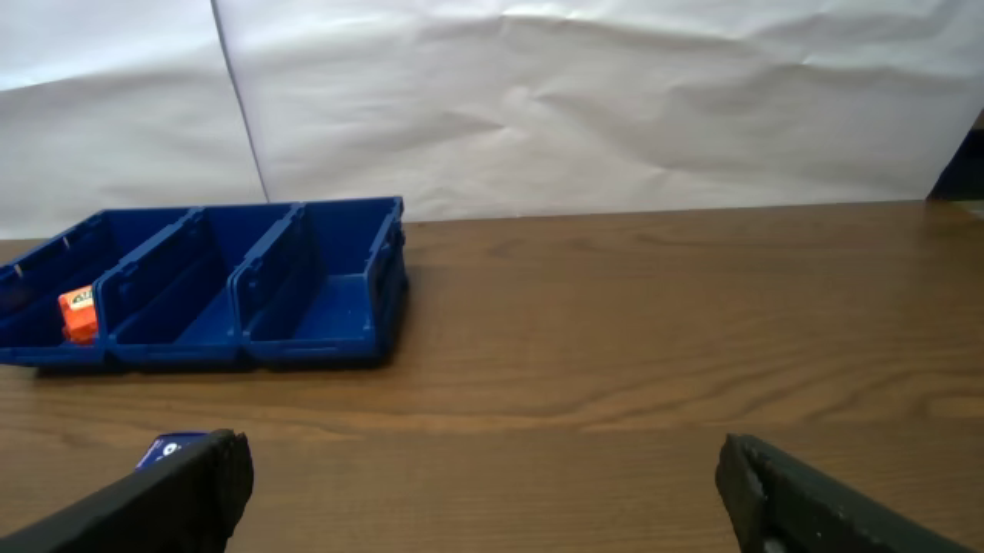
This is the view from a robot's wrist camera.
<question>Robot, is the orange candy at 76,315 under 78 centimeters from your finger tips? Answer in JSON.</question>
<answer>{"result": true}</answer>
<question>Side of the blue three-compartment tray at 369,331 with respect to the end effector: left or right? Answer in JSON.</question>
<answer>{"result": "left"}</answer>
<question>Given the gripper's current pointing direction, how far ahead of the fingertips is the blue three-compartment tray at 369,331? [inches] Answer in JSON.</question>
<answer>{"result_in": 8.6}</answer>
